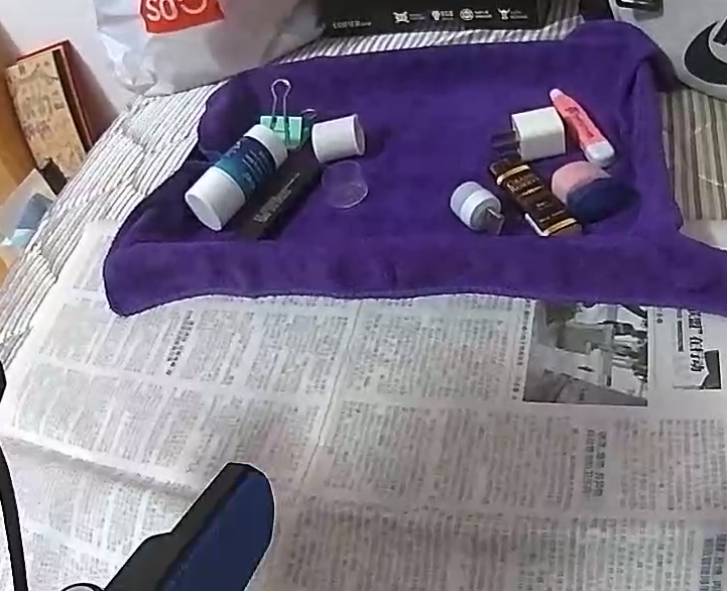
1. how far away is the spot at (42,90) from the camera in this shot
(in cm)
Approximately 85.5cm.
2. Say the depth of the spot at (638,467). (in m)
The camera is 0.245m from the spot at (638,467).
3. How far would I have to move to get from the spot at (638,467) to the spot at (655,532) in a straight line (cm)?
~3.4cm
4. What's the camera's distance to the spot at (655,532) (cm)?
21.9cm.
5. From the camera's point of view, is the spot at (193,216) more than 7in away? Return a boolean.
true
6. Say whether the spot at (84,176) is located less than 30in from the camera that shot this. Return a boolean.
true
